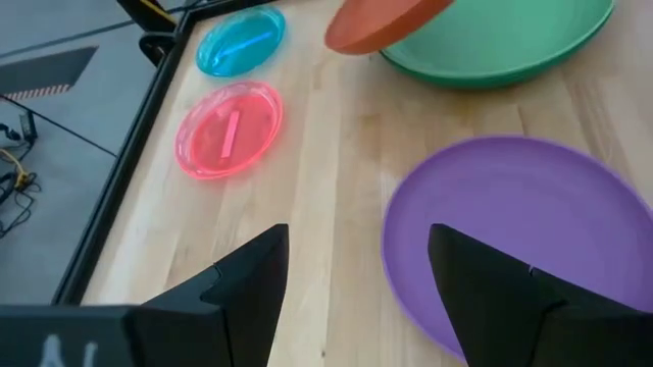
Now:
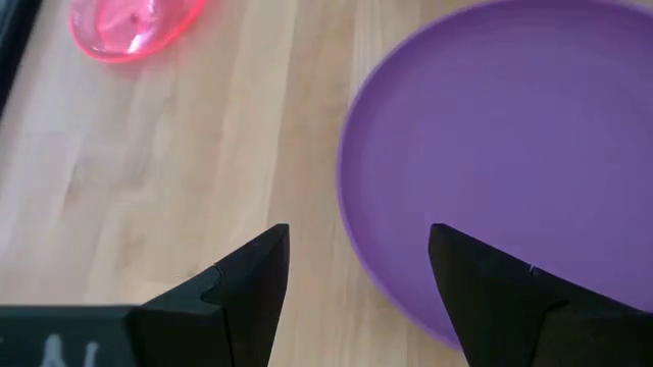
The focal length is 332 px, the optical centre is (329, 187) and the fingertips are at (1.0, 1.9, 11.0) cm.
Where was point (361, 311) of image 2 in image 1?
[406, 350]
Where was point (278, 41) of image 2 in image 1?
[327, 163]
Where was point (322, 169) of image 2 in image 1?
[368, 251]
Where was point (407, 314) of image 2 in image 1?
[441, 344]
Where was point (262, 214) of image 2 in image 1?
[325, 288]
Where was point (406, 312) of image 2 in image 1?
[440, 343]
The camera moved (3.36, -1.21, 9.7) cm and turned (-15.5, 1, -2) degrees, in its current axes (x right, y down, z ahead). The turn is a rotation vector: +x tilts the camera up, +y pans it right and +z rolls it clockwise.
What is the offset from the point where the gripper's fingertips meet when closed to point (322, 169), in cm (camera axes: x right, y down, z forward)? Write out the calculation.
Same point in image 1: (368, 251)
Lens distortion: small
With the camera's turn undone = (368, 251) rotated by (15.5, -1, 2) degrees = (361, 162)
Shift in x = 361 − 322 = 39 px
Pixels from centre = 361 − 329 = 32 px
Depth = (focal length × move right − pixels from centre × move ahead) ÷ shift = (332 × 3.36 − 32 × 9.7) ÷ 39 = (1115.52 − 310.4) ÷ 39 = 805.12 ÷ 39 = 20.6 cm
Right of the camera = (x − centre x) × depth ÷ focal length = (322 − 329) × 20.6 ÷ 332 = -0.4 cm
Down from the camera = (y − centre y) × depth ÷ focal length = (169 − 187) × 20.6 ÷ 332 = -1.1 cm
Offset = (right, down, depth) − fingertips = (-0.4, -1.1, 20.6) − (1.0, 1.9, 11.0) = (-1.4, -3.0, 9.6) cm
Between the fingers? no
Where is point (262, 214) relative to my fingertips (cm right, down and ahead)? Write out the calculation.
Same point in image 1: (325, 288)
Lens distortion: small
With the camera's turn undone = (325, 288) rotated by (15.5, -1, 2) degrees = (318, 195)
Shift in x = 318 − 262 = 56 px
Pixels from centre = 318 − 329 = -11 px
Depth = (focal length × move right − pixels from centre × move ahead) ÷ shift = (332 × 3.36 − (-11) × 9.7) ÷ 56 = (1115.52 − (-106.7)) ÷ 56 = 1222.22 ÷ 56 = 21.8 cm
Right of the camera = (x − centre x) × depth ÷ focal length = (262 − 329) × 21.8 ÷ 332 = -4.4 cm
Down from the camera = (y − centre y) × depth ÷ focal length = (214 − 187) × 21.8 ÷ 332 = 1.8 cm
Offset = (right, down, depth) − fingertips = (-4.4, 1.8, 21.8) − (1.0, 1.9, 11.0) = (-5.4, -0.1, 10.8) cm
Between the fingers? no
